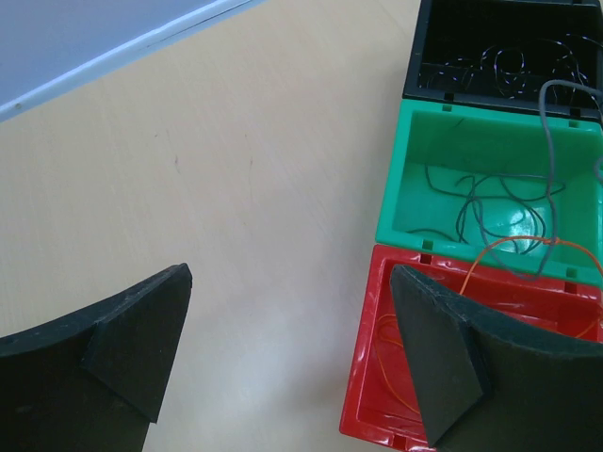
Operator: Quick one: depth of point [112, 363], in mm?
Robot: The estimated depth of point [112, 363] from the camera is 91 mm.
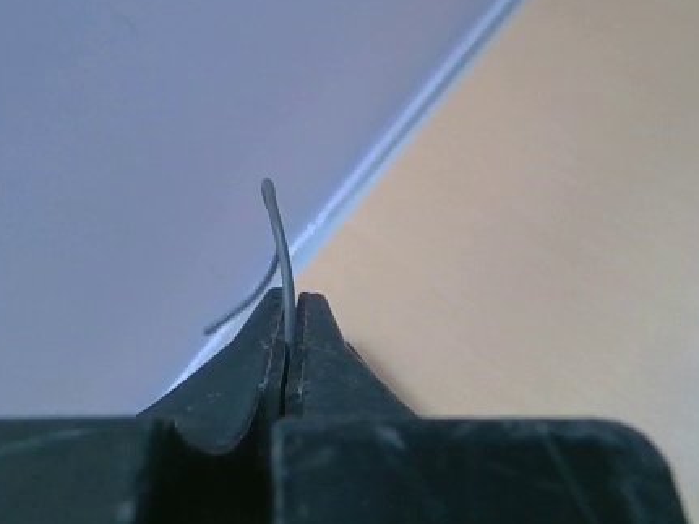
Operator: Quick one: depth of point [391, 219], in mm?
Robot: The estimated depth of point [391, 219] from the camera is 702 mm.
